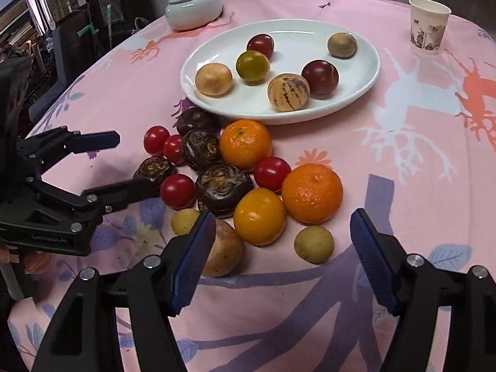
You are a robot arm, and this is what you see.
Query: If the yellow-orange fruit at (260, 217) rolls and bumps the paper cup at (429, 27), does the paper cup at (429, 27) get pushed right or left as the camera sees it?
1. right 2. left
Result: 1. right
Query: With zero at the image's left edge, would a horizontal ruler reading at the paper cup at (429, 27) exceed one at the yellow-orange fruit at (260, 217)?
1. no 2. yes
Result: 2. yes
